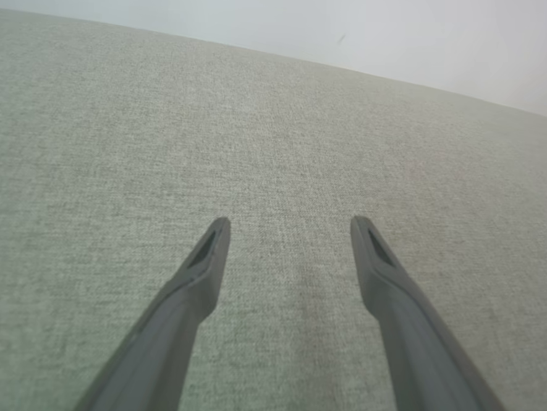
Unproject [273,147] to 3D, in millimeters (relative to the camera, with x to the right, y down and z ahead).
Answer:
(1, -36, 184)

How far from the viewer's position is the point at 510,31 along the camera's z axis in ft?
1.780

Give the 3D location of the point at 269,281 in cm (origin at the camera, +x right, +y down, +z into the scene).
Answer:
(-0.1, 3.2, 12.4)

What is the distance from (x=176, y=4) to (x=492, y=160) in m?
0.474

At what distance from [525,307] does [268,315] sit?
139 mm

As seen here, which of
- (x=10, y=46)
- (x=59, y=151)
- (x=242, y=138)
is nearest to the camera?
(x=59, y=151)

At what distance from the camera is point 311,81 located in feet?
0.921

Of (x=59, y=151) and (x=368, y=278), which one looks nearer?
(x=368, y=278)

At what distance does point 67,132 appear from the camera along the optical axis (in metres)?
0.158

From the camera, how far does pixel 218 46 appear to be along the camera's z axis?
30.5 centimetres

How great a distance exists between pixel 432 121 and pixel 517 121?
18.1cm

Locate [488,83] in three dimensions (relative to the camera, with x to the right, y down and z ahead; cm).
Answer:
(46.2, -26.3, 61.0)

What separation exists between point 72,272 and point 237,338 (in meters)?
0.066

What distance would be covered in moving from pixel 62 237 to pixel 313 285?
0.103 metres

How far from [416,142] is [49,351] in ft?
0.827

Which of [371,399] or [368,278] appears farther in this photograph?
[371,399]

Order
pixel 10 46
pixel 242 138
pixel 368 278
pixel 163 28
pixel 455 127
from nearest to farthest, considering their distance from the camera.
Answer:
pixel 368 278, pixel 242 138, pixel 10 46, pixel 455 127, pixel 163 28

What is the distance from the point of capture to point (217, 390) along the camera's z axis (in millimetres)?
97

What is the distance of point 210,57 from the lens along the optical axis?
27.1 centimetres

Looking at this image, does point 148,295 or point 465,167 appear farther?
point 465,167

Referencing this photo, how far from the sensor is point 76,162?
0.476ft

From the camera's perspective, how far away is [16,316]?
0.322 ft

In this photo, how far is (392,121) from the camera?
9.87 inches
